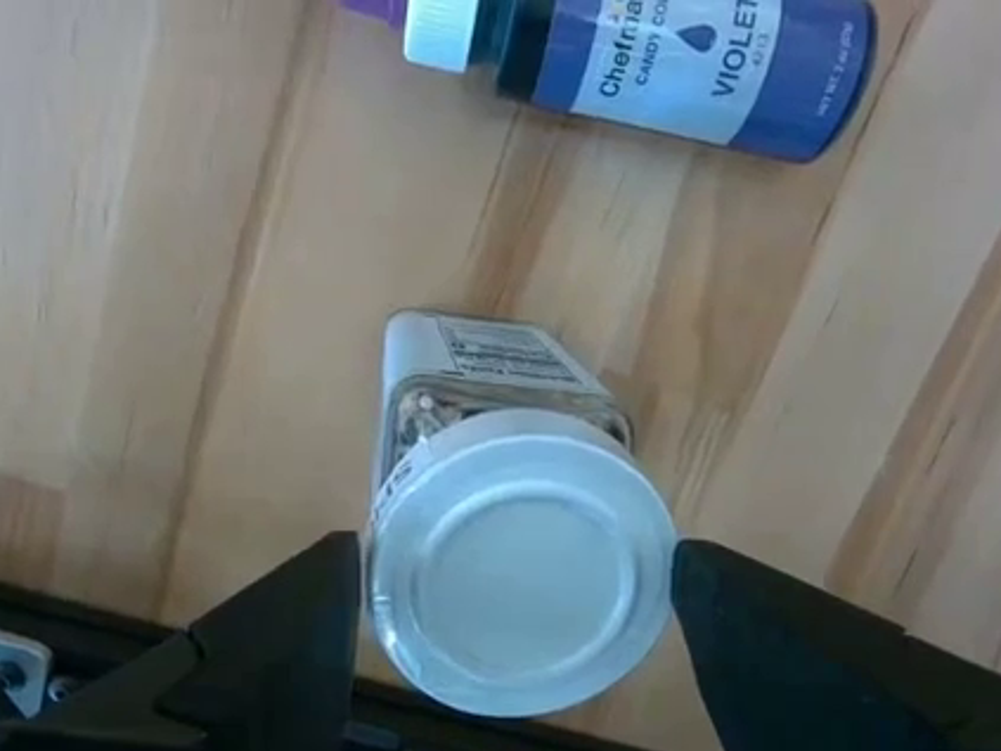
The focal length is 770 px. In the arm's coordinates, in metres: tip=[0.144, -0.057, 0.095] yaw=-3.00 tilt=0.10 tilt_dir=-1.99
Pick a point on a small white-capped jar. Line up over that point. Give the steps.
Small white-capped jar: at (505, 534)
Going straight down, the gripper lands at: (522, 568)
Error right in the image: about -0.004 m
Error up in the image: about 0.008 m
Image right, in the arm's axes = (cos(yaw), sin(yaw)) = (cos(-3.00), sin(-3.00)) = (-0.990, -0.141)
Image up, in the arm's axes = (-sin(yaw), cos(yaw)) = (0.141, -0.990)
Move = error right * image right + error up * image up = -0.004 * (-0.990, -0.141) + 0.008 * (0.141, -0.990) = (0.005, -0.007) m
New position = tip + move = (0.144, -0.057) + (0.005, -0.007) = (0.149, -0.064) m
Length of the move = sqrt(0.005^2 + (-0.007)^2) = 0.009 m
Lined up to begin with (within 0.02 m)? 0.009 < 0.02, so yes
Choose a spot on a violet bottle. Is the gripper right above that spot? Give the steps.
Violet bottle: at (670, 50)
Going straight down, the gripper lands at: (522, 568)
Error right in the image: about 0.032 m
Error up in the image: about 0.077 m
Image right, in the arm's axes = (cos(yaw), sin(yaw)) = (cos(-3.00), sin(-3.00)) = (-0.990, -0.141)
Image up, in the arm's axes = (-sin(yaw), cos(yaw)) = (0.141, -0.990)
Move = error right * image right + error up * image up = 0.032 * (-0.990, -0.141) + 0.077 * (0.141, -0.990) = (-0.021, -0.081) m
New position = tip + move = (0.144, -0.057) + (-0.021, -0.081) = (0.123, -0.138) m
Length of the move = sqrt((-0.021)^2 + (-0.081)^2) = 0.084 m
Lined up (within 0.02 m)? 0.084 >= 0.02, so no
